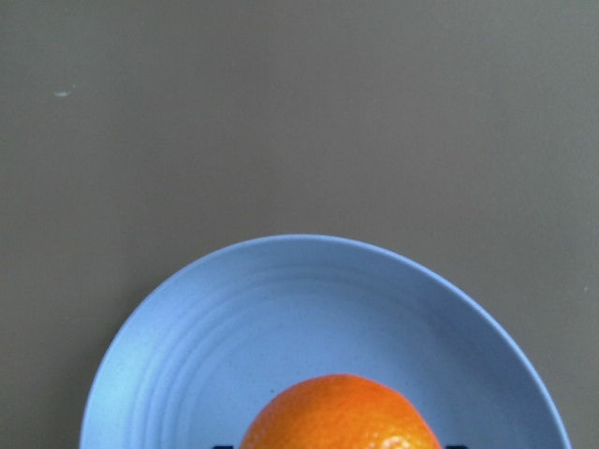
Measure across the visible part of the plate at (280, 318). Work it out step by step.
True size ≈ 18.8 cm
Edges: (112, 342), (515, 342)
Apparent size = 515 - 112 = 403 px
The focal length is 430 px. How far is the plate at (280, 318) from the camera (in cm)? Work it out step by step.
Distance from the camera = focal length × true size / apparent size = 430 × 18.8 / 403 = 20.1 cm
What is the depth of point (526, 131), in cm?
21.1
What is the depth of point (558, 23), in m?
0.211
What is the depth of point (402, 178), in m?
0.222
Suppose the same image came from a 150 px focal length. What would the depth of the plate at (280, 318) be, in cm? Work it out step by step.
Distance from the camera = focal length × true size / apparent size = 150 × 18.8 / 403 = 7.0 cm
